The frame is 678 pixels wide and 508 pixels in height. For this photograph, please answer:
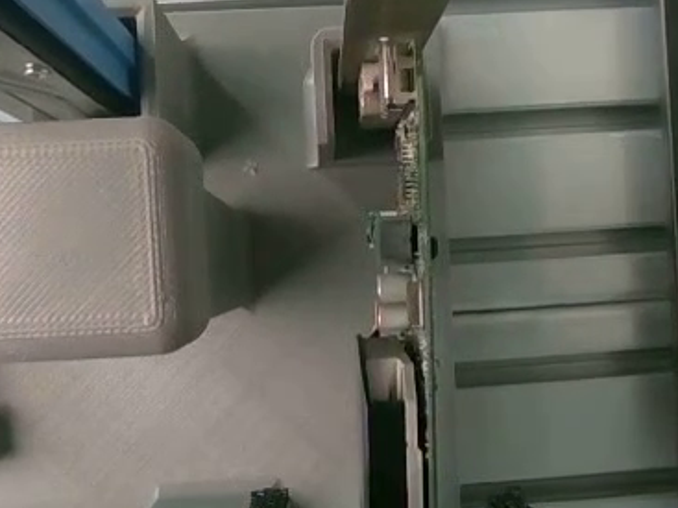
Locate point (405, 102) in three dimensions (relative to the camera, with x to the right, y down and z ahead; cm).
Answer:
(1.4, -3.1, 14.9)

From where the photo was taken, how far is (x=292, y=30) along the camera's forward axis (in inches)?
9.14

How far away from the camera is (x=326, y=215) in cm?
22.9

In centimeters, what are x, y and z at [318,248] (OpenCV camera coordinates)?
(-0.6, -0.2, 22.9)

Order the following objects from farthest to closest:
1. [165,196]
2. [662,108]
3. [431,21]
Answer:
[662,108] > [431,21] > [165,196]

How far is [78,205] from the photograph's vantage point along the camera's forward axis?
8.6 centimetres

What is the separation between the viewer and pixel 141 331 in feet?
0.284

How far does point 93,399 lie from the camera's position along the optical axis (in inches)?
8.87

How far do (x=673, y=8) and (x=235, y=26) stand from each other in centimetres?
13.3

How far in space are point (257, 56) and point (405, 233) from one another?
0.104m

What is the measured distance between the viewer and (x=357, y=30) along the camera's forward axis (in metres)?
0.137

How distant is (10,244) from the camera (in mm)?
86

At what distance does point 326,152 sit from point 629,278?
10.8 cm

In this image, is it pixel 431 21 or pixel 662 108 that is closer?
pixel 431 21

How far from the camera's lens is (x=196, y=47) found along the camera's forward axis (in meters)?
0.231

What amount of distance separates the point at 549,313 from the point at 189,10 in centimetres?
15.0

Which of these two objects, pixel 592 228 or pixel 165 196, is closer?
pixel 165 196

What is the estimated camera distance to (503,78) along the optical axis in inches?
9.26

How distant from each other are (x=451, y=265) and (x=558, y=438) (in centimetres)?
6.7

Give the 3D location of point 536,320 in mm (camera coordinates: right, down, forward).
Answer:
(64, 22, 234)

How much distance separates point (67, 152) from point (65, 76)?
0.074m

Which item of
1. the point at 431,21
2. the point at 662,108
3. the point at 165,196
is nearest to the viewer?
the point at 165,196

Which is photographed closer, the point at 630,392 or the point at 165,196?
the point at 165,196
